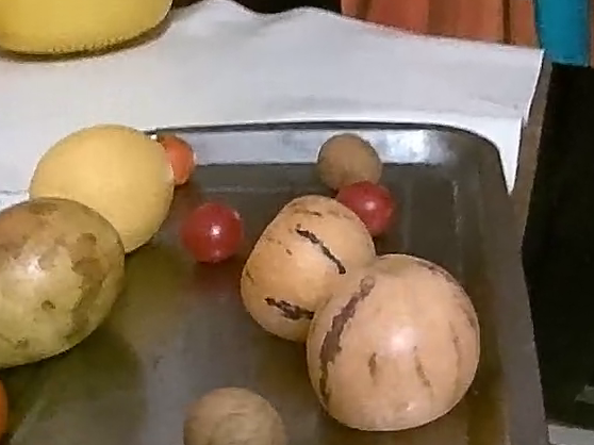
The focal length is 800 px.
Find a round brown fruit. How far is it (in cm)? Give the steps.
Pixel: (234, 438)
Opposite edges: (183, 438), (287, 438)
Size in pixels = 287 - 183 = 104 px
Physical size: about 2.7 cm
Depth = focal length * physical size / size in pixels = 800 * 2.7 / 104 = 20.8 cm
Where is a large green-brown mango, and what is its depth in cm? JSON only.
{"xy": [34, 294], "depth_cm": 24.9}
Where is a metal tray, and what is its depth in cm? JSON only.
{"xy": [500, 228], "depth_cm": 29.4}
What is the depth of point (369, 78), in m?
0.530
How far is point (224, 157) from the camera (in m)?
0.414
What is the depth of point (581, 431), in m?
1.058
